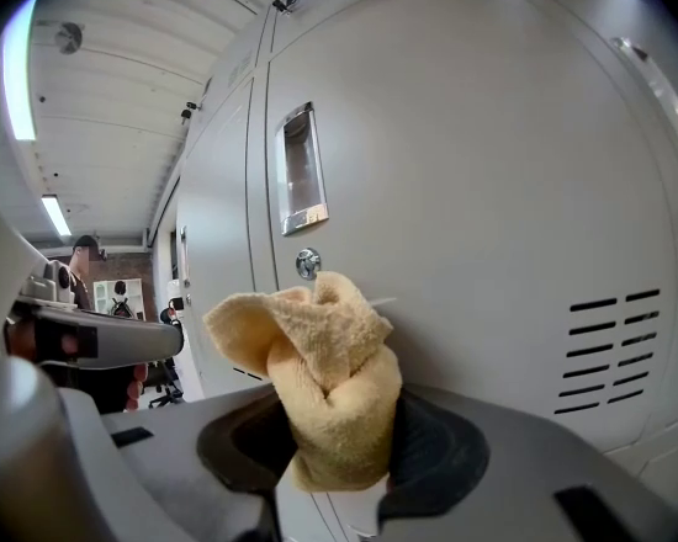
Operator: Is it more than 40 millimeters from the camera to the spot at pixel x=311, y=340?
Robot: yes
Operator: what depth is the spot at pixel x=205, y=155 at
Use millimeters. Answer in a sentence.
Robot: The distance from the camera to the spot at pixel x=205, y=155 is 238 millimeters.
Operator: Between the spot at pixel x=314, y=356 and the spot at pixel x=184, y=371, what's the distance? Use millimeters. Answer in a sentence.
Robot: The distance of the spot at pixel x=314, y=356 from the spot at pixel x=184, y=371 is about 1512 millimeters.
